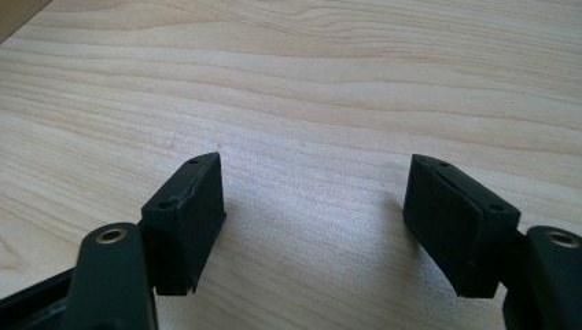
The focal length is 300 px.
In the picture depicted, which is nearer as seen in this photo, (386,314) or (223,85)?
(386,314)

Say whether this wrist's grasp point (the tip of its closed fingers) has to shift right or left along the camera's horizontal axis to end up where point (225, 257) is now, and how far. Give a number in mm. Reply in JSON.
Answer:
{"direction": "left", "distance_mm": 30}

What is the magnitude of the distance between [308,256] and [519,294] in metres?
0.056

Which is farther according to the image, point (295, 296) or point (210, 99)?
point (210, 99)

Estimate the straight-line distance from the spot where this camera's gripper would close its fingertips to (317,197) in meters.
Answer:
0.005

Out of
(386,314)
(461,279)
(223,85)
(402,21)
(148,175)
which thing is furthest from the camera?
(402,21)

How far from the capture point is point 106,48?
14.5 centimetres

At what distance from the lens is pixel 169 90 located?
13.2 cm

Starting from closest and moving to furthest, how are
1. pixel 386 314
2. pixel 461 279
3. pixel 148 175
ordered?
pixel 461 279 < pixel 386 314 < pixel 148 175

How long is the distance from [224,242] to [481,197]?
76mm

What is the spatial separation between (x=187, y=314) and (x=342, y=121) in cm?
9.0

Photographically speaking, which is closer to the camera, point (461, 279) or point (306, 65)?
point (461, 279)

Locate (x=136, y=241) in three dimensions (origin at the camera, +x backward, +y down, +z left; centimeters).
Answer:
(-6.1, 1.5, 3.1)

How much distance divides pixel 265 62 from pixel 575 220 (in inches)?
5.39

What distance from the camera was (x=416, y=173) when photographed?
0.087m

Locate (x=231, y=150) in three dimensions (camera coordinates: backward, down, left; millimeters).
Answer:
(-118, -6, 23)

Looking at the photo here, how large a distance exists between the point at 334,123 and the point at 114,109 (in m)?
0.094

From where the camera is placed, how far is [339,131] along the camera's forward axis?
0.122m

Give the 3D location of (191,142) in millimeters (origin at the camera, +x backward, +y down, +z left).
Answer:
(-119, -9, 39)

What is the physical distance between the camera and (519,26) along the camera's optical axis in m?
0.155

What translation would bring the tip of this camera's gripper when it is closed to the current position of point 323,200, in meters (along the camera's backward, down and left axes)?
(0.004, 0.004, -0.003)

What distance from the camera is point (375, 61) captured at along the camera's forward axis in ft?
0.466

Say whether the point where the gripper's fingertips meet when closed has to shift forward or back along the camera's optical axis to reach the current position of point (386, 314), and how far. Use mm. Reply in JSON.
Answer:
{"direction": "back", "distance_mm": 22}

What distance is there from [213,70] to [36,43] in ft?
0.302

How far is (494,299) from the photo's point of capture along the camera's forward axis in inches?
3.55

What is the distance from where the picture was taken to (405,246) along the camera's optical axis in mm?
101

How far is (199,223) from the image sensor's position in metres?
0.074
